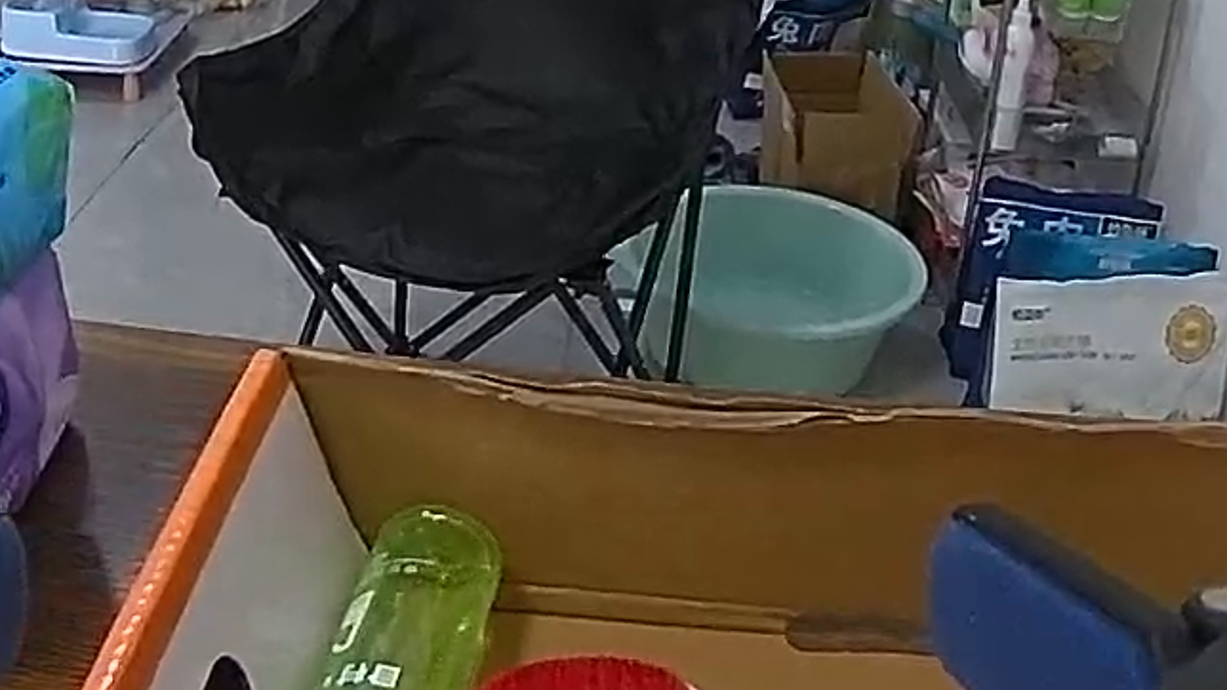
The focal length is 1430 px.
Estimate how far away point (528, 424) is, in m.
0.334
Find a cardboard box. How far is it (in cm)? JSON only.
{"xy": [843, 130], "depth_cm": 207.7}
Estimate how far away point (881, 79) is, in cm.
220.7
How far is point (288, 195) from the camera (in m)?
1.433
